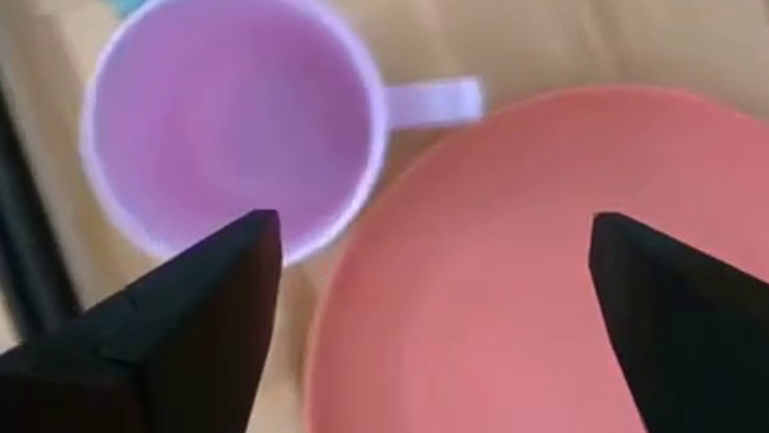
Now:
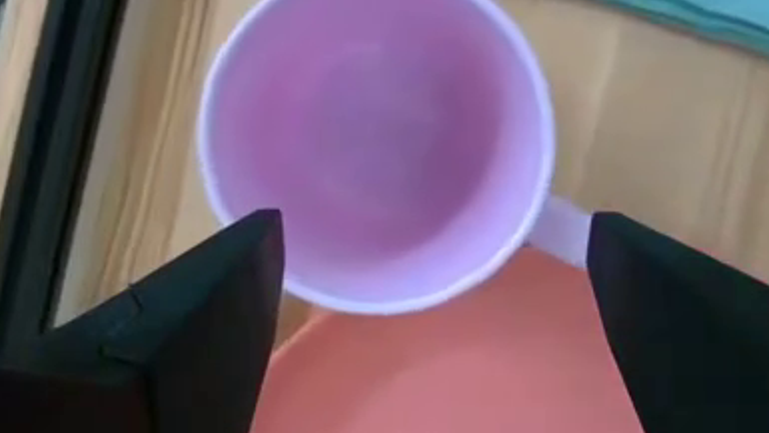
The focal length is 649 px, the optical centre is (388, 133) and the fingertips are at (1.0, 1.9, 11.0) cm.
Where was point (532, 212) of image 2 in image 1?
[381, 110]
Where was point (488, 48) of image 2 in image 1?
[292, 17]
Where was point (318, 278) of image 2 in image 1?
[294, 237]
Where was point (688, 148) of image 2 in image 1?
out of view
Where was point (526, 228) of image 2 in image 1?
[385, 122]
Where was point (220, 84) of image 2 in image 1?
[100, 149]
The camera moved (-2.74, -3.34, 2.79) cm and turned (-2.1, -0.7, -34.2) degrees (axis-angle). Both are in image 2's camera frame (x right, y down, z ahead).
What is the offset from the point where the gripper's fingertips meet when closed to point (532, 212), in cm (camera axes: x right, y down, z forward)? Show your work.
In image 1: (381, 110)
Lens distortion: small
Corrected for the turn = (381, 110) rotated by (2.1, 0.7, 34.2) degrees = (410, 90)
Disparity in x = 410 − 532 = -122 px
Pixels from centre = 410 − 388 = 22 px
Depth = (focal length × move right − pixels from centre × move ahead) ÷ disparity = (649 × (-2.74) − 22 × 2.79) ÷ (-122) = (-1778.26 − 61.38) ÷ (-122) = -1839.64 ÷ (-122) = 15.1 cm
Right of the camera = (x − centre x) × depth ÷ focal length = (532 − 388) × 15.1 ÷ 649 = 3.4 cm
Down from the camera = (y − centre y) × depth ÷ focal length = (212 − 133) × 15.1 ÷ 649 = 1.8 cm
Offset = (right, down, depth) − fingertips = (3.4, 1.8, 15.1) − (1.0, 1.9, 11.0) = (2.4, -0.1, 4.1) cm
Is that point where the fingertips would close? no
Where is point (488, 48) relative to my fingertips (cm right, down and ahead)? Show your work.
In image 1: (292, 17)
Lens distortion: small
Corrected for the turn = (292, 17) rotated by (2.1, 0.7, 34.2) degrees = (388, -38)
Disparity in x = 388 − 488 = -100 px
Pixels from centre = 388 − 388 = 0 px
Depth = (focal length × move right − pixels from centre × move ahead) ÷ disparity = (649 × (-2.74) − 0 × 2.79) ÷ (-100) = (-1778.26 − 0) ÷ (-100) = -1778.26 ÷ (-100) = 17.8 cm
Right of the camera = (x − centre x) × depth ÷ focal length = (488 − 388) × 17.8 ÷ 649 = 2.7 cm
Down from the camera = (y − centre y) × depth ÷ focal length = (48 − 133) × 17.8 ÷ 649 = -2.3 cm
Offset = (right, down, depth) − fingertips = (2.7, -2.3, 17.8) − (1.0, 1.9, 11.0) = (1.7, -4.2, 6.8) cm
Is that point where the fingertips would close? no
